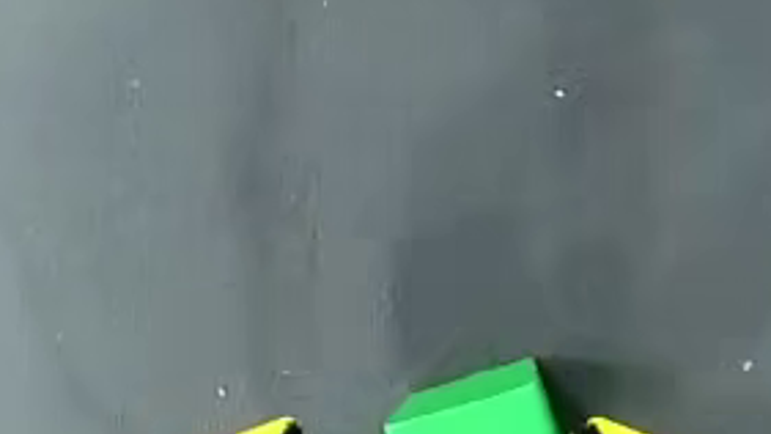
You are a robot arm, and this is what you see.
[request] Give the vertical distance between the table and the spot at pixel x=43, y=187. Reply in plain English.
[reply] It's 0.0 cm up.
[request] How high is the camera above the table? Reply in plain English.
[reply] It's 12.9 cm up.
